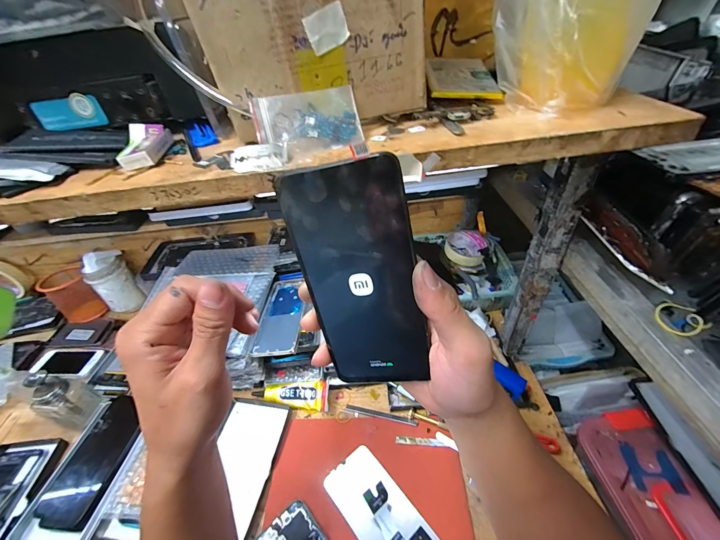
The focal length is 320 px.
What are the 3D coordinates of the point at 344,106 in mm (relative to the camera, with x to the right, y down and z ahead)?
(-13, -131, 254)

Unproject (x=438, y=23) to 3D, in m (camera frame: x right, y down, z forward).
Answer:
(0.087, -0.274, 0.350)

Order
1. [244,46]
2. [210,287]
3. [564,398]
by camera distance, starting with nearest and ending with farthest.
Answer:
[210,287] → [244,46] → [564,398]

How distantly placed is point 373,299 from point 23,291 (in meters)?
0.894

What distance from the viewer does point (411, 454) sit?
43.2 centimetres

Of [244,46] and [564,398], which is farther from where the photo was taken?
[564,398]

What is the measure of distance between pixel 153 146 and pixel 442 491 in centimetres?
49.1

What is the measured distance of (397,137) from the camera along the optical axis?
260mm

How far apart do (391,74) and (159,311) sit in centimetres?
24.2

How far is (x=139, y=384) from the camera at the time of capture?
0.187 m

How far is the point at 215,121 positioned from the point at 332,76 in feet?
0.390

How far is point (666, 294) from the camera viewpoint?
0.317 meters

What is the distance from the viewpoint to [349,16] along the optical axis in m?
0.226

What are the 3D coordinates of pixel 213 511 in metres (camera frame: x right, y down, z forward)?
(-0.117, 0.192, 0.251)

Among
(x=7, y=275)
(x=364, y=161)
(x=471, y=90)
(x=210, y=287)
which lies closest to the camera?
(x=364, y=161)

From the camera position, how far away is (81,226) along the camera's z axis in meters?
0.562

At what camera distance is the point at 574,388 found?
54.8 cm

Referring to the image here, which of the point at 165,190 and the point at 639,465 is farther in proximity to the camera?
the point at 639,465

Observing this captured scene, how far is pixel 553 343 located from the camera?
0.648m

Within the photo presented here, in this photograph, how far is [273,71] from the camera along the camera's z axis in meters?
0.242

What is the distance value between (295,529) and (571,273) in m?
0.456

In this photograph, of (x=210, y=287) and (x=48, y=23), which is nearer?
(x=210, y=287)

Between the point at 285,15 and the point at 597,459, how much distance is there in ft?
2.039
